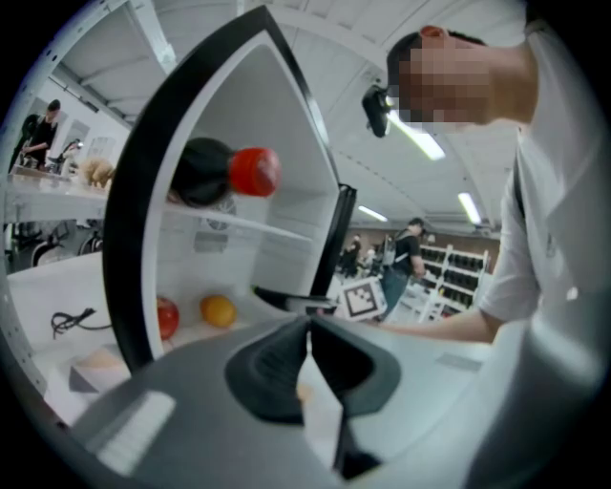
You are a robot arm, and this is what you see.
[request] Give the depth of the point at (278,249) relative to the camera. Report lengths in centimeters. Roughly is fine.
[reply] 44
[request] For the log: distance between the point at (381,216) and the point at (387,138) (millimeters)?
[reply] 3630
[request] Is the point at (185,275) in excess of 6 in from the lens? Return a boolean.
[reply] True
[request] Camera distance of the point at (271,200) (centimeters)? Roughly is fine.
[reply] 45
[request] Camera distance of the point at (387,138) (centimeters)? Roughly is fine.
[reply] 173
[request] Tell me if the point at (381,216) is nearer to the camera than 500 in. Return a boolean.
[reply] True
